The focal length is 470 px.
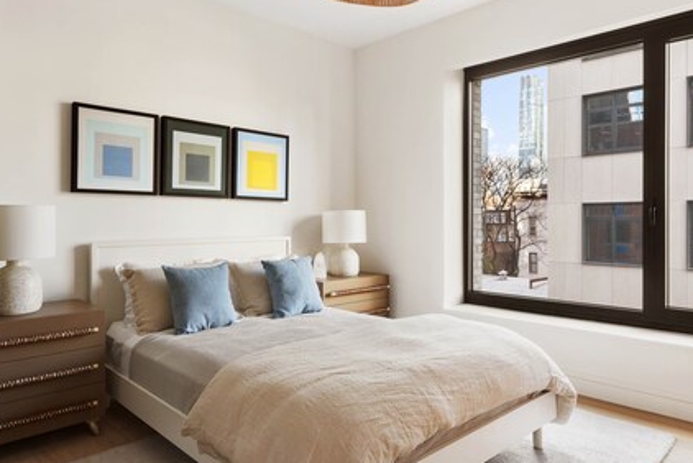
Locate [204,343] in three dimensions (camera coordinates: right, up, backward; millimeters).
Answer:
(-722, -566, -2321)

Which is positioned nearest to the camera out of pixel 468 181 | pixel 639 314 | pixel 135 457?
pixel 135 457

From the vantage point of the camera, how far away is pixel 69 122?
2.76m

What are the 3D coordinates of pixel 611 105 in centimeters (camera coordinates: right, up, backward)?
(189, 91, -364)

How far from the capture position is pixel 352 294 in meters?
4.05

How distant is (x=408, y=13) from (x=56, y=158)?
2.87 metres

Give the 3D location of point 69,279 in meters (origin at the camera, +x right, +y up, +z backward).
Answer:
(-1.73, -0.30, -2.78)

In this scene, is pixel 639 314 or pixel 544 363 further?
pixel 639 314

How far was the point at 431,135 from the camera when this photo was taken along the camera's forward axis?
13.5 ft

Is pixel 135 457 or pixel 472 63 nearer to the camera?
pixel 135 457

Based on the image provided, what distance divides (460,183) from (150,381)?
2971mm

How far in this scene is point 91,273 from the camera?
2.81 metres

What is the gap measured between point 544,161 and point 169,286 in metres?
2.99

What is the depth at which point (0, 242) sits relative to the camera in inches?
84.5

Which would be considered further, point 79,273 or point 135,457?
point 79,273

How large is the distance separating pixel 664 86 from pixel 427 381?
266 cm

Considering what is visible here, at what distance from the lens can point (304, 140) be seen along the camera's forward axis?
423 centimetres

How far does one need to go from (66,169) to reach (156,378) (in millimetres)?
1450

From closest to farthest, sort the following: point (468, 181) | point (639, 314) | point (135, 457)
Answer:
point (135, 457) → point (639, 314) → point (468, 181)

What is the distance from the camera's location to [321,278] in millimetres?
3827

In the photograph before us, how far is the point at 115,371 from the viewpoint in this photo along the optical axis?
8.60ft

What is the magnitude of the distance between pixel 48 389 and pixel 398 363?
1.76 m

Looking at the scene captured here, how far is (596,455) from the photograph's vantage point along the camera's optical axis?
2536 mm
